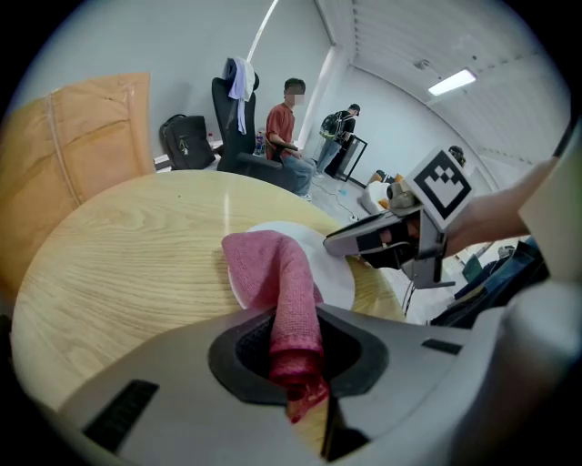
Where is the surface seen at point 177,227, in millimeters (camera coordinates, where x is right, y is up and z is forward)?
(-154, 9, 152)

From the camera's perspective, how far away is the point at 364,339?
5.6 centimetres

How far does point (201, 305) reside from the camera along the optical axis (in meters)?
0.106

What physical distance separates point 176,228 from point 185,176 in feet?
0.514

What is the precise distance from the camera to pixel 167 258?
4.75 inches

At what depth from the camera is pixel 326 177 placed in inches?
111.41

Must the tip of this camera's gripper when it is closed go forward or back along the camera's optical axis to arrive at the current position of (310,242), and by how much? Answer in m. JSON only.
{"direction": "forward", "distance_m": 0.091}

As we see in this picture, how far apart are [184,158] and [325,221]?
1.001 metres

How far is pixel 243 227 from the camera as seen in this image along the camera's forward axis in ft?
0.627

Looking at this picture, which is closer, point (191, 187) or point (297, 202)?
point (191, 187)

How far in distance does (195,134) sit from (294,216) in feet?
3.476

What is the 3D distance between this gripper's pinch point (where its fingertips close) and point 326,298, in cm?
5.4

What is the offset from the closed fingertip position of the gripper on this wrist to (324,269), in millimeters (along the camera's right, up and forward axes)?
(34, 6, 63)

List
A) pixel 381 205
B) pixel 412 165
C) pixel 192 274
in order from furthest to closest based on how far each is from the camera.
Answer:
pixel 412 165, pixel 381 205, pixel 192 274

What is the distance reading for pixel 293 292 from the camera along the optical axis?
0.090m

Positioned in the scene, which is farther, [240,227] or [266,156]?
[266,156]

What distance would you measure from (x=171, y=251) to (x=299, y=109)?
8.933 feet

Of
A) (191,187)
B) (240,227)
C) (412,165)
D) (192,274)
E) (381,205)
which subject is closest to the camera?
(192,274)

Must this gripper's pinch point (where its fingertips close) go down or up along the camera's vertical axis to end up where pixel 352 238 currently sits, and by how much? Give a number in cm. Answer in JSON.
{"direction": "up", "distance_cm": 4.7}

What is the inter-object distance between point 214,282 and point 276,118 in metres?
1.404

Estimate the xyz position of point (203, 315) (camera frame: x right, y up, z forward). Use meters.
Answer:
(-0.081, -0.074, 0.100)

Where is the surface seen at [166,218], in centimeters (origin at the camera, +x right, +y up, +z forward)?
(-17.8, 2.1, 15.3)

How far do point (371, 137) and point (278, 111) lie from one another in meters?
2.721

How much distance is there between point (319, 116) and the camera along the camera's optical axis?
2.214m

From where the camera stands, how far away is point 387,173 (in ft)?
9.227

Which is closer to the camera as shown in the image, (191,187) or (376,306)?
(376,306)

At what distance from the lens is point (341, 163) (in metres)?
2.715
